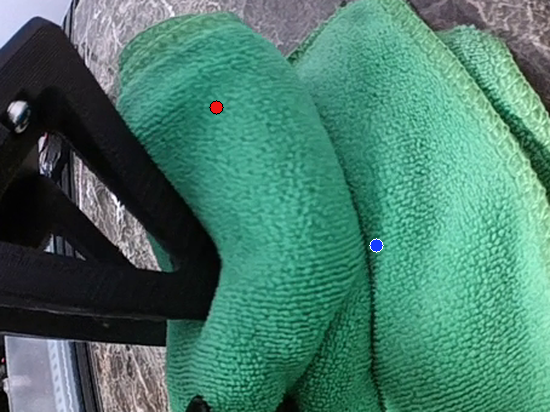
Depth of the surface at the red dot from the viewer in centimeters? 8.8
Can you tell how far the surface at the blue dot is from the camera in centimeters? 10.1
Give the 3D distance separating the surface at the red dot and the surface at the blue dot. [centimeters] 5.1
